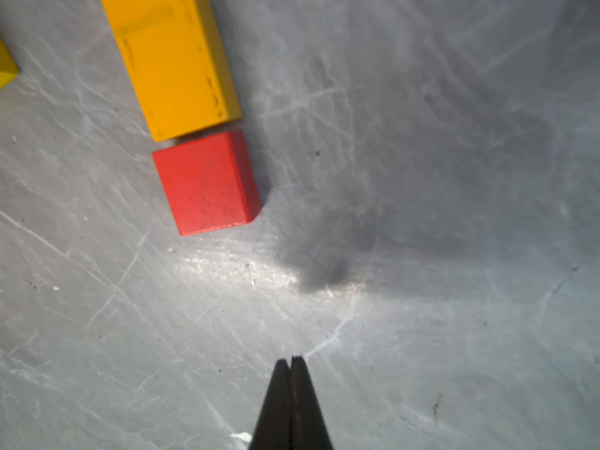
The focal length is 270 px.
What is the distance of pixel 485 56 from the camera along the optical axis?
0.085 m

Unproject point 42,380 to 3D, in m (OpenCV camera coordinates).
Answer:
(-0.159, 0.089, 0.161)

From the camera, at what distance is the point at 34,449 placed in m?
0.187

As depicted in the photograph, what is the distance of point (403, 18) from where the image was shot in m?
0.083

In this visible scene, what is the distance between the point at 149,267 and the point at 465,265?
0.451 feet

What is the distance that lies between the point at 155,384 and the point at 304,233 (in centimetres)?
12.3

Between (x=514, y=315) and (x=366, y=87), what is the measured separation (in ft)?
0.340

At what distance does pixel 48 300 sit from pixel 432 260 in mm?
190

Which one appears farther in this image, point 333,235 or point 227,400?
point 227,400

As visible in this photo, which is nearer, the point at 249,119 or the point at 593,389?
the point at 249,119

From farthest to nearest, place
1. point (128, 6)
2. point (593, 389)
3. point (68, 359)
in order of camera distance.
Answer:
point (68, 359) → point (593, 389) → point (128, 6)

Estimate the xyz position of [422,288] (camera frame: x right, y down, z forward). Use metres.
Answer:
(0.050, 0.024, 0.113)

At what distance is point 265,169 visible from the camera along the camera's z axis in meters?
0.104

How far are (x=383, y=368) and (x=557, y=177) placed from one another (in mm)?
98

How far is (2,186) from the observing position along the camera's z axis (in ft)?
0.390

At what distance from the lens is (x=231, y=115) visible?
88 mm

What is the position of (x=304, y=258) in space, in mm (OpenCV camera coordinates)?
(2, 13, 114)

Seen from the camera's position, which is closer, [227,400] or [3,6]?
[3,6]

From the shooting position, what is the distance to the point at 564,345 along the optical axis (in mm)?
114

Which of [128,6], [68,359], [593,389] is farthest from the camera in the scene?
[68,359]

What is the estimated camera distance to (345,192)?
103 millimetres

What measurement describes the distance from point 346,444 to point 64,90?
0.671 ft

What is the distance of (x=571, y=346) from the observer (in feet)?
0.373
